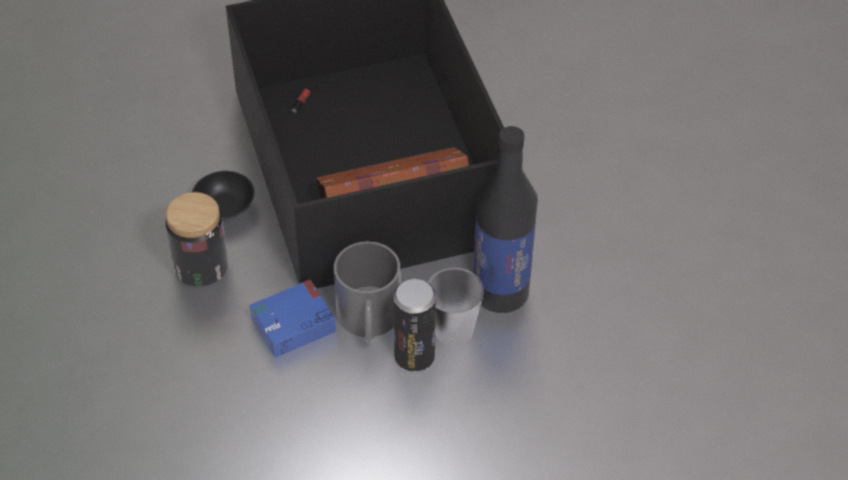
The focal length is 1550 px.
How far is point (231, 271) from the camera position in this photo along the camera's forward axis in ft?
6.883

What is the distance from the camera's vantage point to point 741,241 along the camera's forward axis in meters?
2.137

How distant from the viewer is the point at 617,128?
7.467ft

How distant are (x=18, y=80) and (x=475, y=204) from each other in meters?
0.763

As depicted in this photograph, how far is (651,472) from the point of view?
1898 mm

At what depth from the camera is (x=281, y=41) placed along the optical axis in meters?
2.265

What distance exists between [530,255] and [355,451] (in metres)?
0.337

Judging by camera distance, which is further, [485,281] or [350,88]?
[350,88]

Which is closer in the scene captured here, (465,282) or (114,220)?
(465,282)

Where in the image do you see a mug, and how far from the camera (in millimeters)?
(366, 275), 2059 millimeters

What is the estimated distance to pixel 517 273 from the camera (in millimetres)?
1996

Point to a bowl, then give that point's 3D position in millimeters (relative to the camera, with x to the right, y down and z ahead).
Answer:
(227,192), at (-278, -67, 2185)

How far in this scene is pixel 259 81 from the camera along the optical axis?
231.2 centimetres

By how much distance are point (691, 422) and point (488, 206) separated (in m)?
0.374

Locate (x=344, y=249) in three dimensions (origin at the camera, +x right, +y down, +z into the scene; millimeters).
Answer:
(-103, 12, 2002)

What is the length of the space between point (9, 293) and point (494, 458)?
69.1cm

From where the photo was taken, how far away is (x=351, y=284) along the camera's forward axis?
206.2 centimetres

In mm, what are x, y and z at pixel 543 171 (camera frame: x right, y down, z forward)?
(171, -98, 2220)
